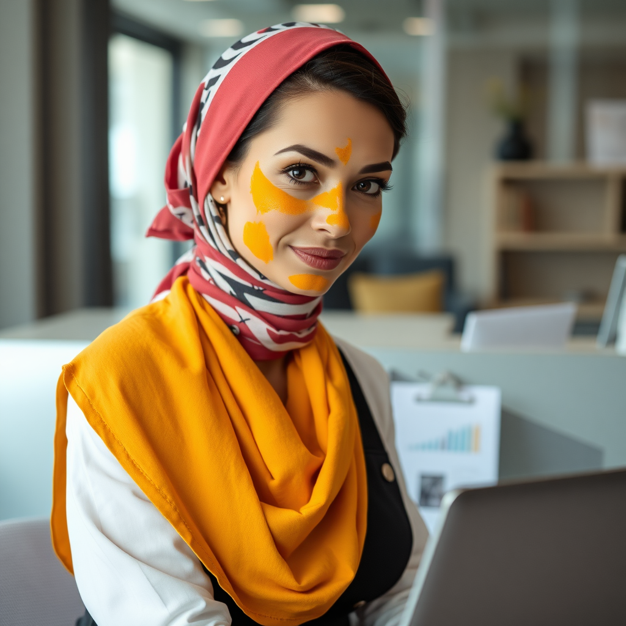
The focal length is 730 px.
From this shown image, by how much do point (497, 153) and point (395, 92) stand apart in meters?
4.75

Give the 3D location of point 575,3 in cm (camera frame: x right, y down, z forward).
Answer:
(202, -238, 566)

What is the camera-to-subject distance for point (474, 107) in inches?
234

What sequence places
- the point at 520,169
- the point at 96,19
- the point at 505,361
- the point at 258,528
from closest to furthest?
the point at 258,528
the point at 505,361
the point at 96,19
the point at 520,169

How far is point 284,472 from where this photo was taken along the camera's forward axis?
35.3 inches

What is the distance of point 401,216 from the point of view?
20.2ft

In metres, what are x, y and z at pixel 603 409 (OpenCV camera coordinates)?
(0.59, 0.20, 1.48)

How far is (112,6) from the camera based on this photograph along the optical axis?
362cm

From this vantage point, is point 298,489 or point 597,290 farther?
point 597,290

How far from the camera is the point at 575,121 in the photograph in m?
5.92

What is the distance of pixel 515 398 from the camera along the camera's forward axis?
1.50m

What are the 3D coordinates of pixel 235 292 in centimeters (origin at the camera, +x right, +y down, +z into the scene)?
(-10, -3, 95)

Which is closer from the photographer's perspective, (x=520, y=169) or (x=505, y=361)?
(x=505, y=361)

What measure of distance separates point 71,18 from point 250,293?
2885mm

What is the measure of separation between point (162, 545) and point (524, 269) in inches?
209

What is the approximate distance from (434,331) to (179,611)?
124cm

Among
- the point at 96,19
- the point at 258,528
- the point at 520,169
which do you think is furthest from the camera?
the point at 520,169

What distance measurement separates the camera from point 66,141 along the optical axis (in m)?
3.38

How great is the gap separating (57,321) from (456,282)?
4503 mm

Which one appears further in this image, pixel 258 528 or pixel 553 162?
pixel 553 162

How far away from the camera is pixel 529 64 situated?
19.5ft

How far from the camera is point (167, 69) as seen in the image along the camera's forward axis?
235 inches

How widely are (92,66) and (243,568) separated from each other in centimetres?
306
